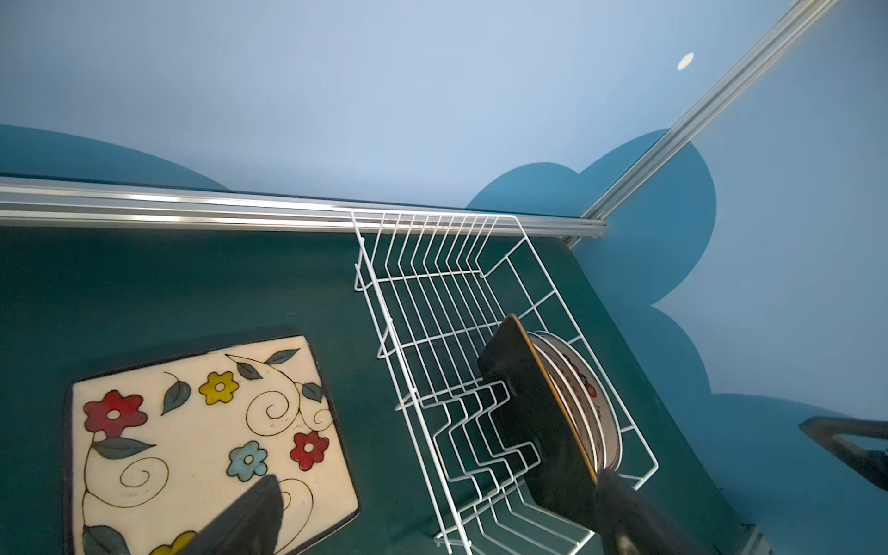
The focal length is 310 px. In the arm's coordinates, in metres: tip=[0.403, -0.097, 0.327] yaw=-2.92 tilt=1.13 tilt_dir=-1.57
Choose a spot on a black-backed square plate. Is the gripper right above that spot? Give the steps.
Black-backed square plate: at (524, 408)
Going straight down, the gripper lands at: (310, 530)
Error right in the picture ≈ 0.203 m
Error up in the picture ≈ 0.108 m
Picture right, in the arm's axes = (cos(yaw), sin(yaw)) = (cos(-2.92), sin(-2.92)) = (-0.976, -0.220)
Picture up, in the arm's axes = (-sin(yaw), cos(yaw)) = (0.220, -0.976)
Move = error right × picture right + error up × picture up = 0.203 × (-0.976, -0.220) + 0.108 × (0.220, -0.976) = (-0.174, -0.150) m
New position = tip + move = (0.403, -0.097) + (-0.174, -0.150) = (0.229, -0.247) m
Length of the move = √((-0.174)² + (-0.150)²) = 0.230 m
Lined up (within 0.02 m)? 0.230 ≥ 0.02, so no
